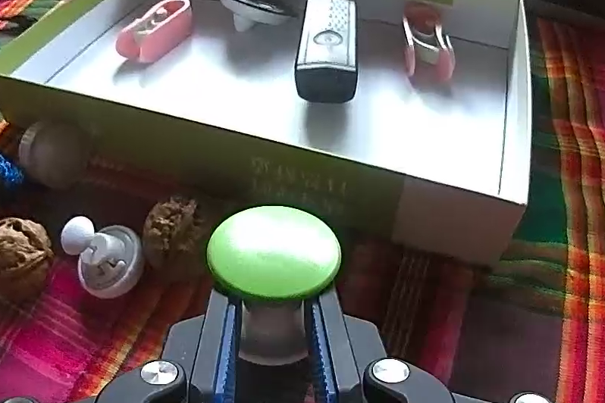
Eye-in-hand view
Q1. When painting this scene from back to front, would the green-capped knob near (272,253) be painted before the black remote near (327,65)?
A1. no

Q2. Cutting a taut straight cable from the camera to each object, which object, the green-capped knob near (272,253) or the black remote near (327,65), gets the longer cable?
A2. the black remote

